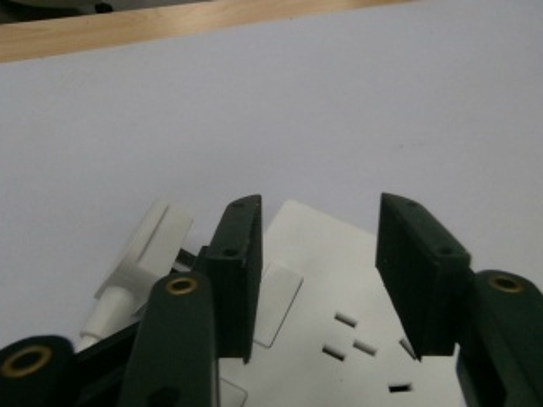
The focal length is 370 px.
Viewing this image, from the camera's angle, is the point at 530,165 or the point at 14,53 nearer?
the point at 530,165

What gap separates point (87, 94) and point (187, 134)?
71 millimetres

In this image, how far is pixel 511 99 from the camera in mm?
287

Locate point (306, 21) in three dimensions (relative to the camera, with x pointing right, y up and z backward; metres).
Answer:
(0.032, 0.167, -0.335)

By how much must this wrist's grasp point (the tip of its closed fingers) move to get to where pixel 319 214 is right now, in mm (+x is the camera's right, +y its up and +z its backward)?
(7, 3, -45)

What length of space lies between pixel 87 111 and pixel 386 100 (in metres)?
0.20

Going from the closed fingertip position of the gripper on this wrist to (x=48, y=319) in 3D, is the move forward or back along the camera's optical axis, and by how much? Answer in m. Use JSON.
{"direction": "forward", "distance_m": 0.029}

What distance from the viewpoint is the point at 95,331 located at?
0.11m

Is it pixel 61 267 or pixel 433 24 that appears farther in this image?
pixel 433 24

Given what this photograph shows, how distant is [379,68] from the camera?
0.965 ft

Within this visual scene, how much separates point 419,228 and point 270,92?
0.19 metres

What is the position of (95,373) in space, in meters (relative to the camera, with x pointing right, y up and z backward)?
(-0.030, -0.029, -0.064)

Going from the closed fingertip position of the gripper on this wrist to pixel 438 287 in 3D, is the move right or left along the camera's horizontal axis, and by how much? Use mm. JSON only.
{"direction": "right", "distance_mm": 20}

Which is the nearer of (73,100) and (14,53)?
(73,100)

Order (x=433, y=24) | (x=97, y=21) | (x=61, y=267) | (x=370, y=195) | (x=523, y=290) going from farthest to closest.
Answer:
(x=433, y=24)
(x=97, y=21)
(x=370, y=195)
(x=61, y=267)
(x=523, y=290)

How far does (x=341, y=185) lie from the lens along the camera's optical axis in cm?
20.5

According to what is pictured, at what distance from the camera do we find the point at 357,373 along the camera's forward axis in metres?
0.12

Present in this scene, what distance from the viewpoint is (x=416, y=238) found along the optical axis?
0.08 metres

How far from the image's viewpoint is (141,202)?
18.2 cm

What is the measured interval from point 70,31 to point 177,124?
0.17m

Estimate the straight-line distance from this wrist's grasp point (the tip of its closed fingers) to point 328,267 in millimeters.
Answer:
34

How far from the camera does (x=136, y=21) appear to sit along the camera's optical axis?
33.3 centimetres

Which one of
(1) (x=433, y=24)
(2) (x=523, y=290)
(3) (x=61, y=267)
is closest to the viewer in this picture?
(2) (x=523, y=290)

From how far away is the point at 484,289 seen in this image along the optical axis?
0.07m

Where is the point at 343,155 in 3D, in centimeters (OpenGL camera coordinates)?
(4.4, 2.9, -22.1)

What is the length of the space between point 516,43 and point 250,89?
0.961 ft

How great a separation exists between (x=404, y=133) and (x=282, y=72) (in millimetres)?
100
